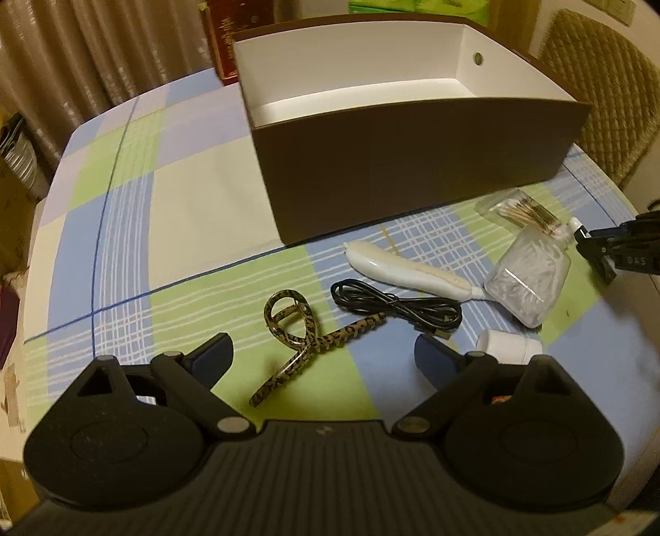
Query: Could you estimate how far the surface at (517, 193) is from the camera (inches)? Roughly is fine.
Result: ~10 inches.
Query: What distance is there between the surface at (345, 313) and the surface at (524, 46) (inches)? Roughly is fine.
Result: ~41 inches.
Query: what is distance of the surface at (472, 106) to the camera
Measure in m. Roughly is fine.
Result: ~0.18 metres.
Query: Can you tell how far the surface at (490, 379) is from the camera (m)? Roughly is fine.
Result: ~0.08 metres.
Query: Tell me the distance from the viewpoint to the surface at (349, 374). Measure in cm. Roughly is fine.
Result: ~20 centimetres.
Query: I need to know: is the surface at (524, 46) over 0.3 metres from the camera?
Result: Yes.
